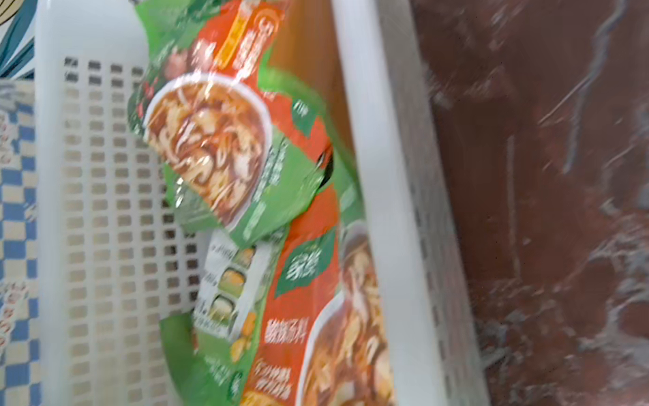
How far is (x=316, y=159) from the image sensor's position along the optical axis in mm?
255

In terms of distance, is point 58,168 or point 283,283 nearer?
point 283,283

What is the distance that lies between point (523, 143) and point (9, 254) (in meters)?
0.301

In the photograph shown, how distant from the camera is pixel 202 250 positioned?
13.26 inches

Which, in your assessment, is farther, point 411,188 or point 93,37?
point 93,37

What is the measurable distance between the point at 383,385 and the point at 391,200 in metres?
0.076

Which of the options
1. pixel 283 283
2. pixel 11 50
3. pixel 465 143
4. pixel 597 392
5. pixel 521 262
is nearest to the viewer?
pixel 597 392

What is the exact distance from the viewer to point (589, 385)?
0.176 metres

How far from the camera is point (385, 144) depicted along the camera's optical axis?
11.9 centimetres

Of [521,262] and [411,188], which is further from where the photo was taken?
[521,262]

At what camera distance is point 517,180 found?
0.199 meters

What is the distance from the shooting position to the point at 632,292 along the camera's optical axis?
166mm

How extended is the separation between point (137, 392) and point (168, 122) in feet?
0.523

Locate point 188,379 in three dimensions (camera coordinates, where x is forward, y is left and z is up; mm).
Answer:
(295, 84, -103)

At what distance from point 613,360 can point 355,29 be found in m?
0.151

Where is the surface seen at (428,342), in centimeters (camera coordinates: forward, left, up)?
(10.9, -2.5, -3.1)

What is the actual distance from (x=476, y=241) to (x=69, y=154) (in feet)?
0.851

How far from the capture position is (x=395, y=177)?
0.116 metres

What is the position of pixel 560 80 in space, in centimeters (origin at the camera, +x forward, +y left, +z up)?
(18.8, -10.1, 4.8)

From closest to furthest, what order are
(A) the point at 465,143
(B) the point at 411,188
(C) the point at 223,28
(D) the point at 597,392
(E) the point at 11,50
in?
1. (B) the point at 411,188
2. (D) the point at 597,392
3. (A) the point at 465,143
4. (C) the point at 223,28
5. (E) the point at 11,50

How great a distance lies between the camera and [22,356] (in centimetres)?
28.1

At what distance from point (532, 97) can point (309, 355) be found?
0.144 metres

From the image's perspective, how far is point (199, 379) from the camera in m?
0.296
